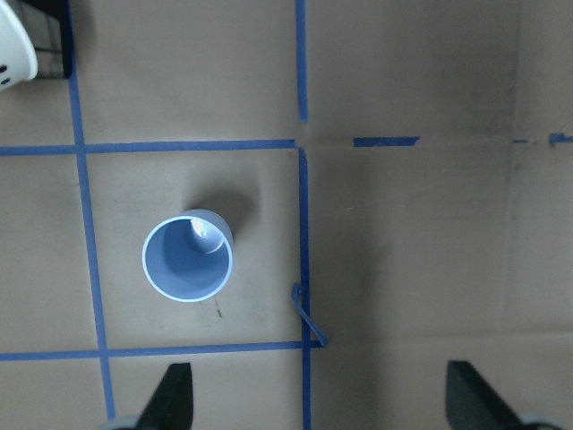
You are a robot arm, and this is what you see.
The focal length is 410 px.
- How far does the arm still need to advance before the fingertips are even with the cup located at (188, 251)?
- 304 millimeters
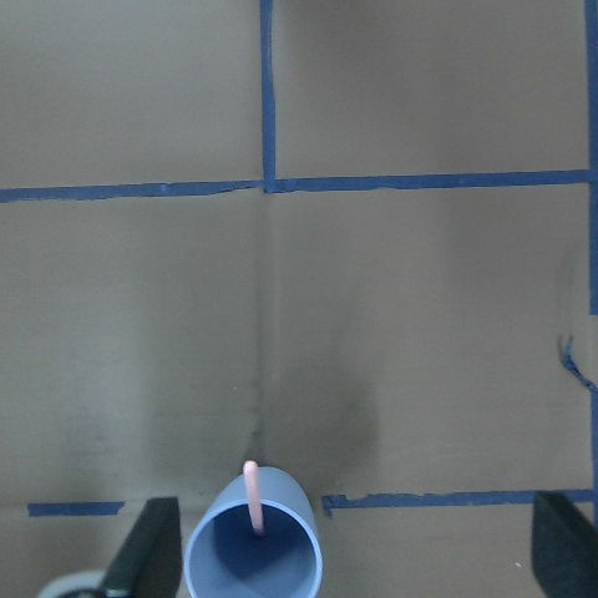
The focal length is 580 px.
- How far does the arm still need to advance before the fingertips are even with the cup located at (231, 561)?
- 218 millimeters
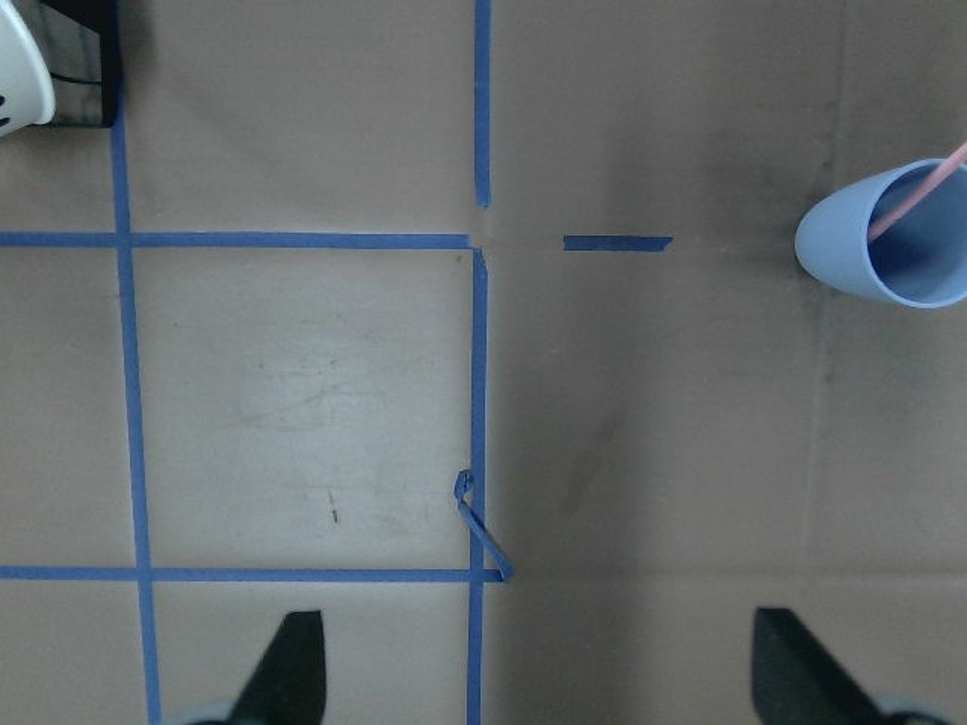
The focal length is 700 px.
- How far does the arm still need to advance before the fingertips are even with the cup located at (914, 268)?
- 277 millimeters
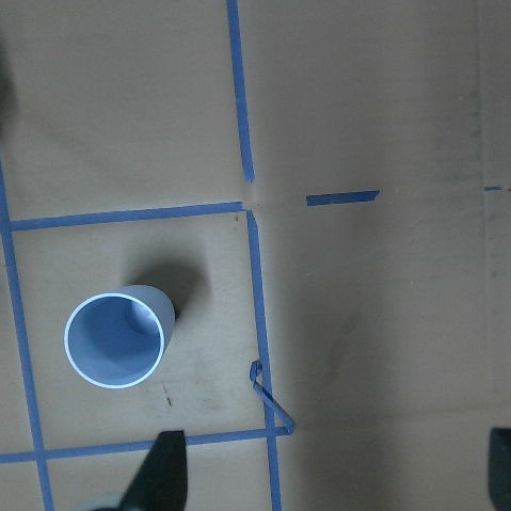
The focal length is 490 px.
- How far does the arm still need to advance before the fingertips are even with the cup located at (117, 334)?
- 313 millimeters
